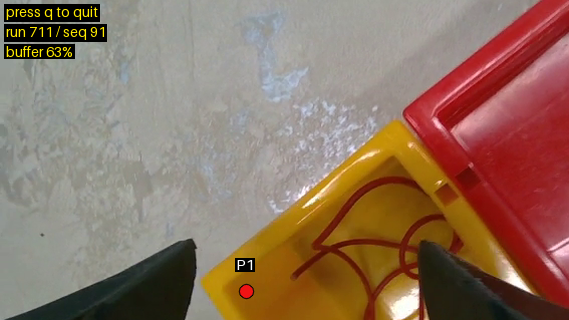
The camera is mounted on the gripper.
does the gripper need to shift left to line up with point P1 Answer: Yep
